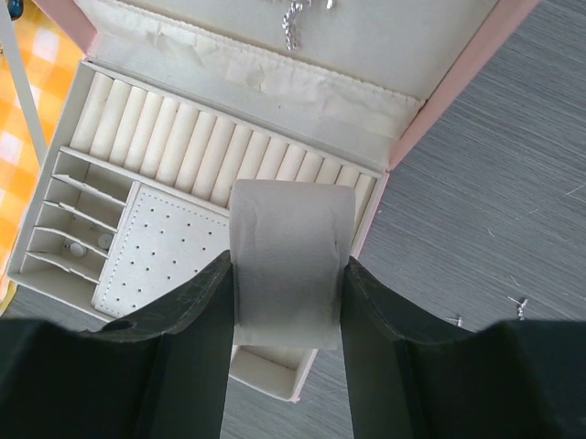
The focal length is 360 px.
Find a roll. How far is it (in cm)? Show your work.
Location: (101, 87)
Opposite edges: (78, 150), (105, 76)
Size in the image = √((105 - 78)² + (150 - 76)²) = 79 px
Actual size ≈ 5.8 cm
Distance = focal length × actual size / size in the image = 360 × 5.8 / 79 = 26.4 cm
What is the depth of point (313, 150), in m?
0.246
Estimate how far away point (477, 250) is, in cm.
30.7
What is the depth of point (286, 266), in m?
0.124
